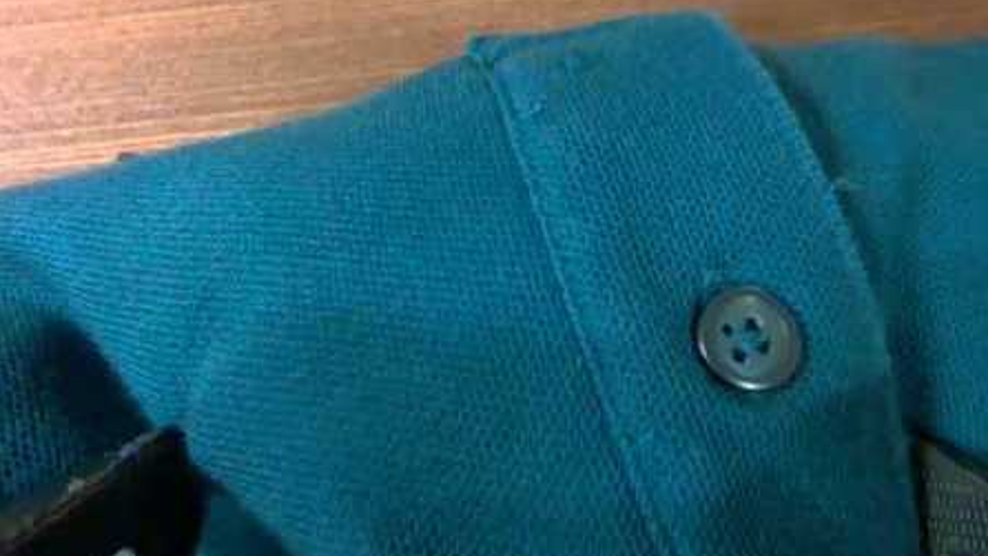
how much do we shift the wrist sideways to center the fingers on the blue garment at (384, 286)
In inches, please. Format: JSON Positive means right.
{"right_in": -0.9}
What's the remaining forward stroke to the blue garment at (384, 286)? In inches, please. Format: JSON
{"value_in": 0.5}
